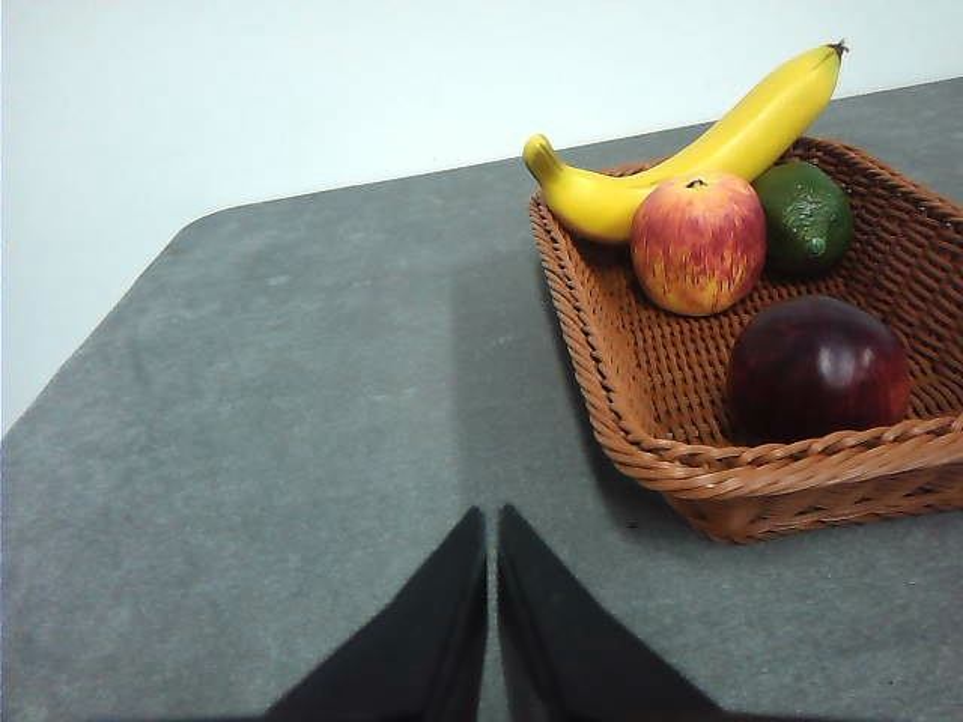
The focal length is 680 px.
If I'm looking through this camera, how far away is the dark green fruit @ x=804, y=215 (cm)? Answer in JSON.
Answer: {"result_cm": 36.0}
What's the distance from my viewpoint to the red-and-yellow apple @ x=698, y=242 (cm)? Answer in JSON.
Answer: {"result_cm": 34.0}
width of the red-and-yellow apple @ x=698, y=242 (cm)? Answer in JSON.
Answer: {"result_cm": 6.8}
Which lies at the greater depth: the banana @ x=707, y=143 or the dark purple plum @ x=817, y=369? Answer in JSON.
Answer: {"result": "banana"}
